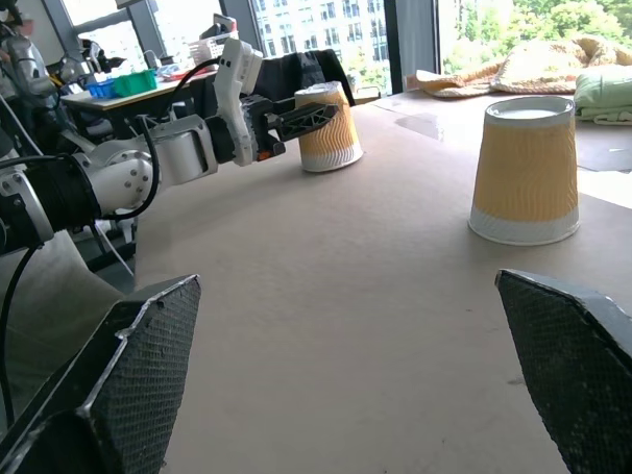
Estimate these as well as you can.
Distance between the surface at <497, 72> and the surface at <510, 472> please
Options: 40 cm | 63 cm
63 cm
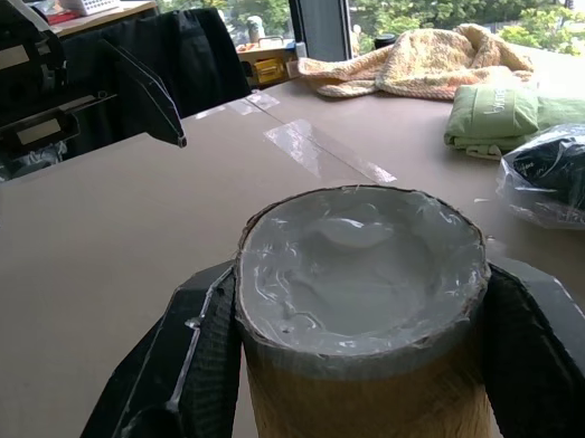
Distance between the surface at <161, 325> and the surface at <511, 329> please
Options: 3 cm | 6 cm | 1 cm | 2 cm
6 cm
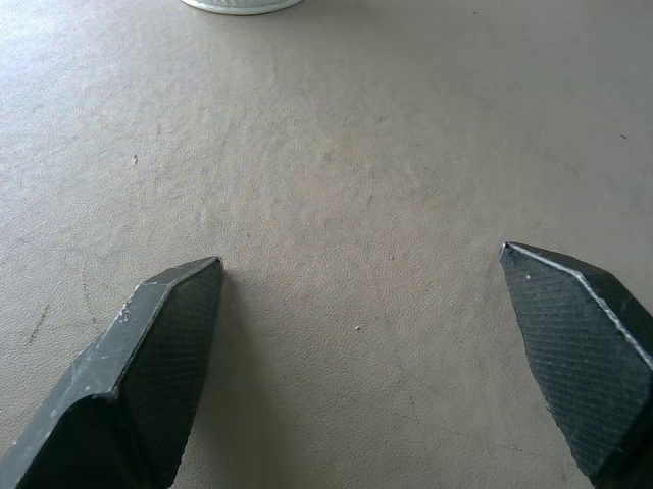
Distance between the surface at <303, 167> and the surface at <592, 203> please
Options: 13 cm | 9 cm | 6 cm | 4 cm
9 cm
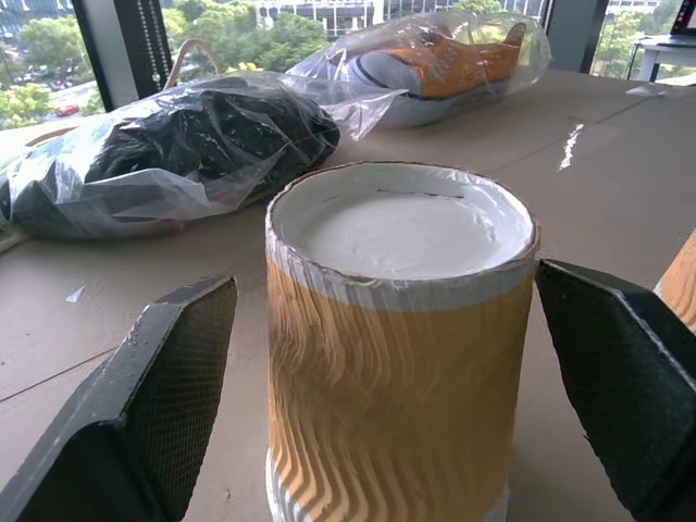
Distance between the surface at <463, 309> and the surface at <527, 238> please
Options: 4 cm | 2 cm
2 cm
